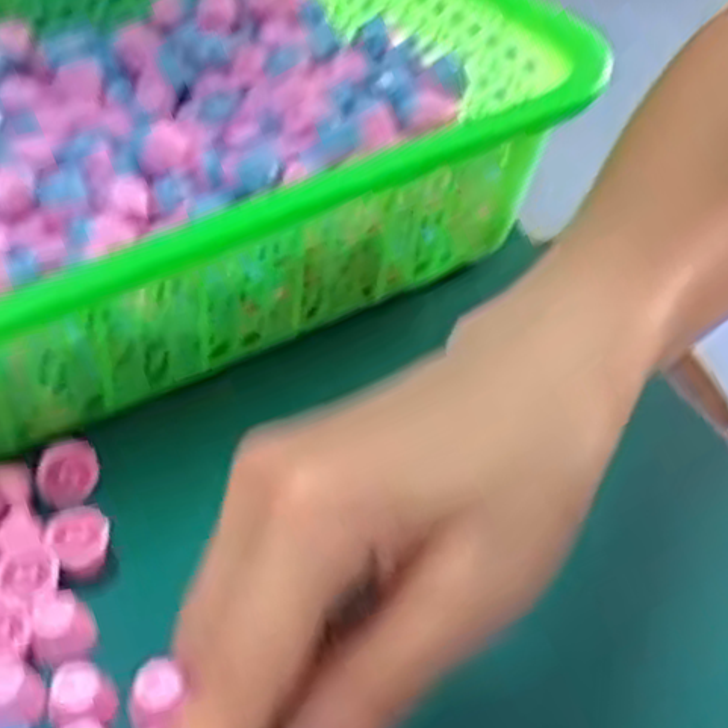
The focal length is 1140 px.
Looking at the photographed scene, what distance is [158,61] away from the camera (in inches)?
21.44

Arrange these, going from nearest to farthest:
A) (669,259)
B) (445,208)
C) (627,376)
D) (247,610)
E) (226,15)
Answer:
1. (247,610)
2. (627,376)
3. (669,259)
4. (445,208)
5. (226,15)

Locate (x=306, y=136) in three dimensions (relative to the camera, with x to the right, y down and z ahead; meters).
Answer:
(-0.023, -0.088, 0.463)

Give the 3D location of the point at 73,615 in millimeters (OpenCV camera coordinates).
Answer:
(-89, 76, 335)

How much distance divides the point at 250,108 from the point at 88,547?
9.57 inches

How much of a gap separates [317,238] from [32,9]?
0.841ft

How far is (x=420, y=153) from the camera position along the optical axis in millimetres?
396

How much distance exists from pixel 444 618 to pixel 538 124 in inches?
9.40

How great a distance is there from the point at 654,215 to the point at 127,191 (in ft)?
0.619

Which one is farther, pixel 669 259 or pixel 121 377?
pixel 121 377

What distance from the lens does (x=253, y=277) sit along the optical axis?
0.402m

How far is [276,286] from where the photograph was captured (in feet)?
1.364

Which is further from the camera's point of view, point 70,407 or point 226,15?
point 226,15

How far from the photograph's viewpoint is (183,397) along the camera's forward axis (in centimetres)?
42.7

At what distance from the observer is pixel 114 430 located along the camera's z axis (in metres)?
0.418

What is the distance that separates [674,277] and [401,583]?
0.450 ft

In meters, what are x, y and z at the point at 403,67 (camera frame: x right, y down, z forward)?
(0.016, -0.125, 0.513)

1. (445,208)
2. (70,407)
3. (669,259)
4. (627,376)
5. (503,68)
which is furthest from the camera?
(503,68)

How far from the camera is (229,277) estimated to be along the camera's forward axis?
39.5 centimetres

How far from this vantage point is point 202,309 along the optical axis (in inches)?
15.71

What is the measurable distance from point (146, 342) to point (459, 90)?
19.0cm

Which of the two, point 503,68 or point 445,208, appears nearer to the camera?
point 445,208

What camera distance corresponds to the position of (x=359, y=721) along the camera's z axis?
0.752 ft
